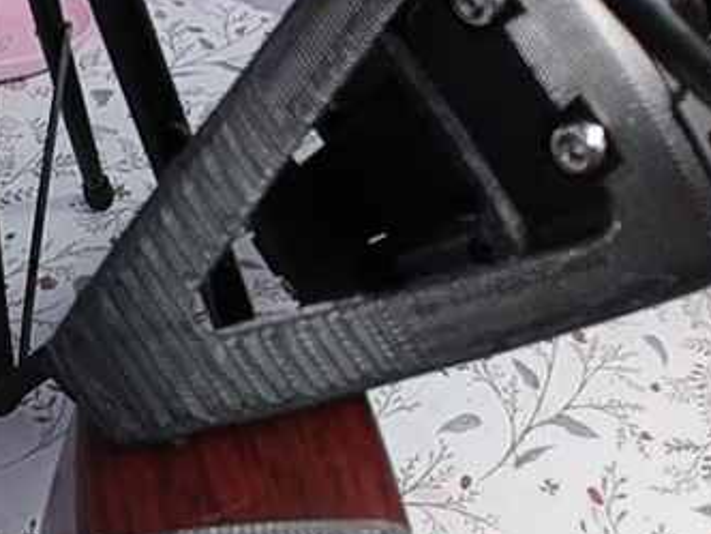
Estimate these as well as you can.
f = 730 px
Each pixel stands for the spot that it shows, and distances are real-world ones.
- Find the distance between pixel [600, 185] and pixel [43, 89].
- 52.9 cm
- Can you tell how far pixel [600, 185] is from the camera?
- 8.4 cm
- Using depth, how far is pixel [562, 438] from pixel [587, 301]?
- 30.8 cm
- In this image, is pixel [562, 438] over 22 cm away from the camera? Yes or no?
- yes
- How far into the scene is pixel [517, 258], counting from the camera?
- 8.4 cm
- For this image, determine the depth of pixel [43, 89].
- 52.0 cm
